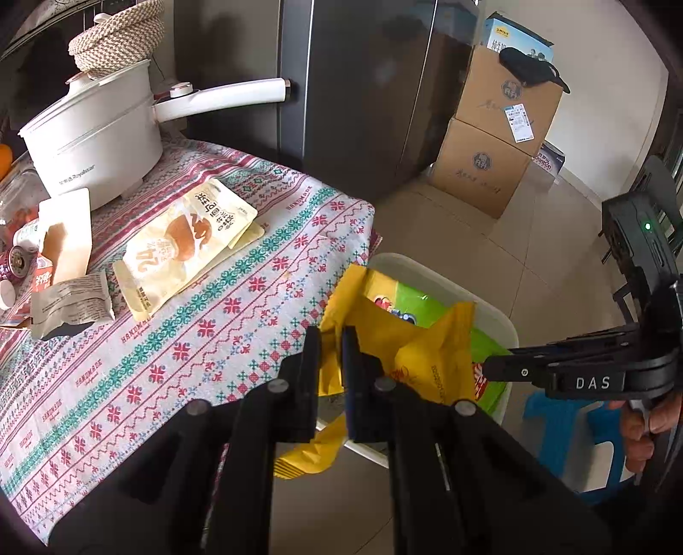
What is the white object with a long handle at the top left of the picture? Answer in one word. Pot
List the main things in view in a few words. Pot, pouches, tablecloth, yellow wrapper, bin, cardboard boxes, blue stool, grippers
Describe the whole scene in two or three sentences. A black gripper holds a crumpled yellow wrapper over a pale bin beside a table with a patterned cloth. Food pouches and a white pot sit on the table. Behind it are a dark cabinet and stacked cardboard boxes on a tiled floor, and a hand holds another black device at the right.
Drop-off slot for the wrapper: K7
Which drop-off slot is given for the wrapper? The wrapper's drop-off slot is K7.
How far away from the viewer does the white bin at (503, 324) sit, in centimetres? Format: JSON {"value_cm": 27.5}
